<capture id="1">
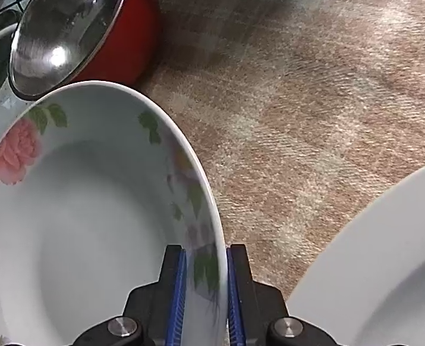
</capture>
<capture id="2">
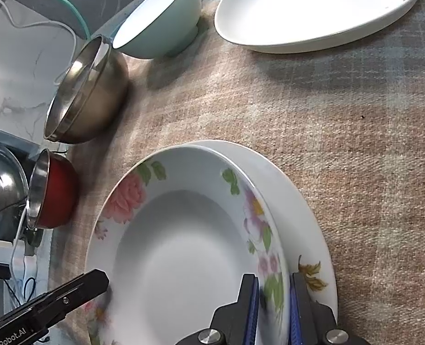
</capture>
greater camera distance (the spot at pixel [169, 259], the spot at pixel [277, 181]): spot at pixel [169, 259]
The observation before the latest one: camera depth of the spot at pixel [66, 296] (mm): 173
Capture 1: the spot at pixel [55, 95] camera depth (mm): 165
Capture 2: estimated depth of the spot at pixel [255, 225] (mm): 129
